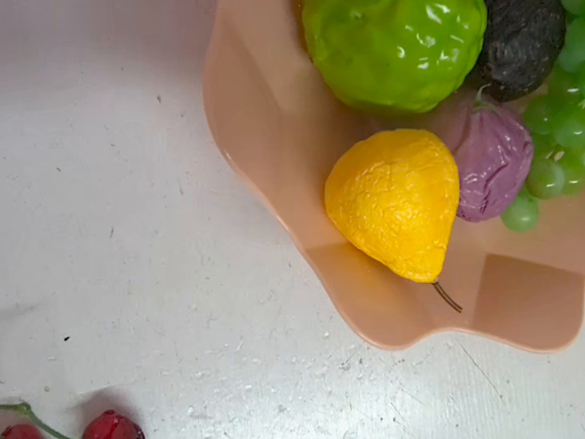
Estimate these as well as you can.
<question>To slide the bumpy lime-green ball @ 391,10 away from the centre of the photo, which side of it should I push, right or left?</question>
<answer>Left</answer>
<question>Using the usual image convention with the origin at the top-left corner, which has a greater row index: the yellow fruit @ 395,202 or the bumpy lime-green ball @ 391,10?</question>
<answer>The yellow fruit</answer>
